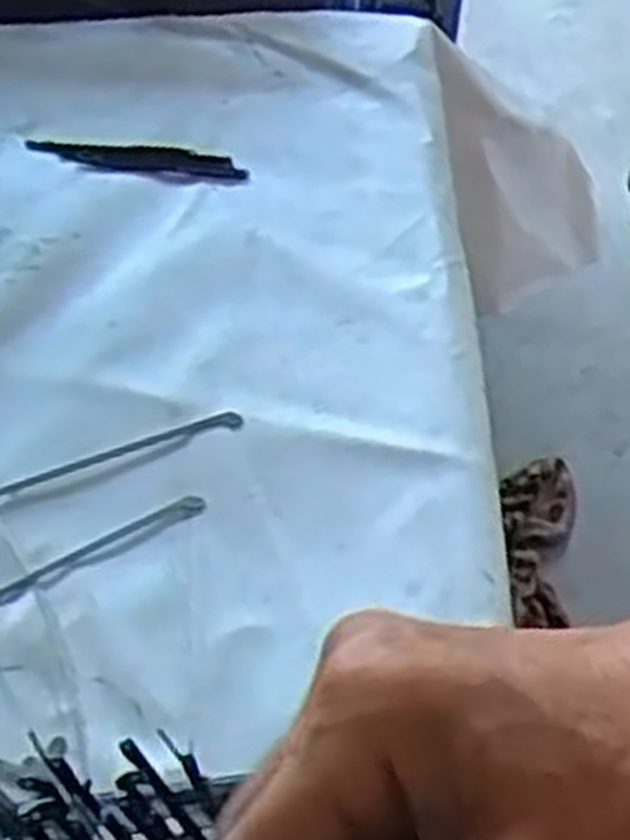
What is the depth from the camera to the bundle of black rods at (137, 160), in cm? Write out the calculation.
Opposite edges: (30, 150), (240, 167)
True size across the view ≈ 10.8 cm
Size in the image = sqrt((240 - 30)^2 + (167 - 150)^2) = 211 px
Focal length ≈ 1310 px
Depth = focal length * true size / size in the image = 1310 * 10.8 / 211 = 67.1 cm
